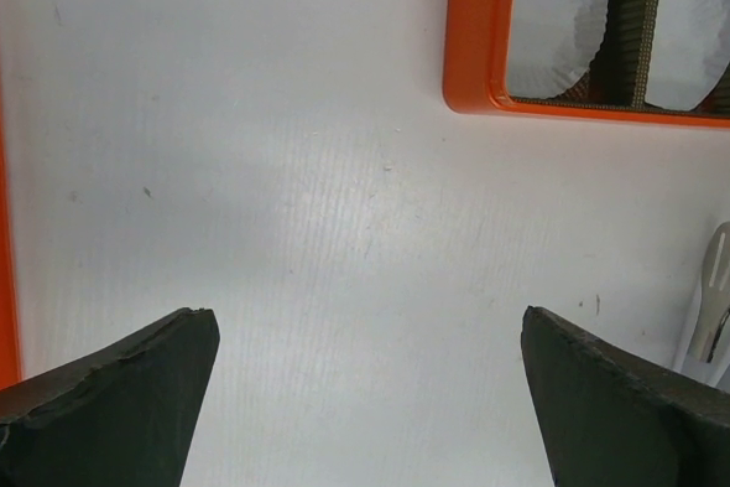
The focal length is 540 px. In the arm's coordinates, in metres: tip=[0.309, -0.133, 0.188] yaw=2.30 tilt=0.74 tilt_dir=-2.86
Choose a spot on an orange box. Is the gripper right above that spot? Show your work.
Orange box: at (480, 56)
Spot straight below the gripper: (258, 224)
Error right in the image: about 0.112 m
Error up in the image: about 0.089 m
Image right, in the arm's axes = (cos(yaw), sin(yaw)) = (cos(2.30), sin(2.30)) = (-0.666, 0.746)
Image up, in the arm's axes = (-sin(yaw), cos(yaw)) = (-0.746, -0.666)
Move = error right * image right + error up * image up = 0.112 * (-0.666, 0.746) + 0.089 * (-0.746, -0.666) = (-0.141, 0.024) m
Target = tip + move = (0.309, -0.133) + (-0.141, 0.024) = (0.168, -0.109) m
Length of the move = sqrt((-0.141)^2 + 0.024^2) = 0.143 m
Lined up (within 0.02 m)? 0.143 >= 0.02, so no
